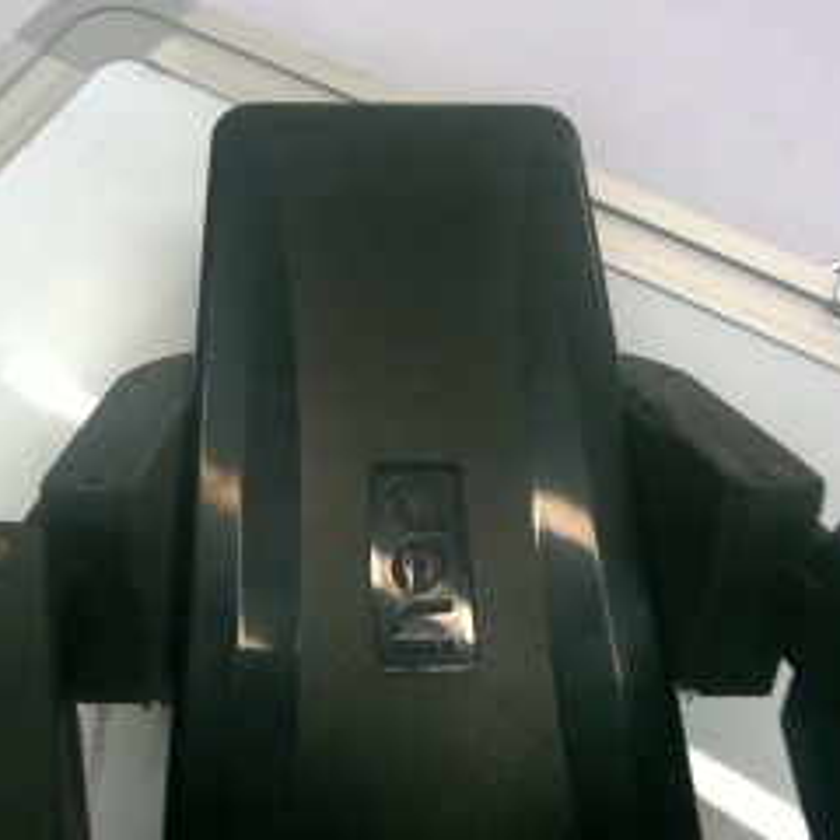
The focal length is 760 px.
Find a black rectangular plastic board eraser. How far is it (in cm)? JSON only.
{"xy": [428, 694], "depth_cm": 7.0}
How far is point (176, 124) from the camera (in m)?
0.14
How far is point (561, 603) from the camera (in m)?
0.07
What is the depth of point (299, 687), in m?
0.07
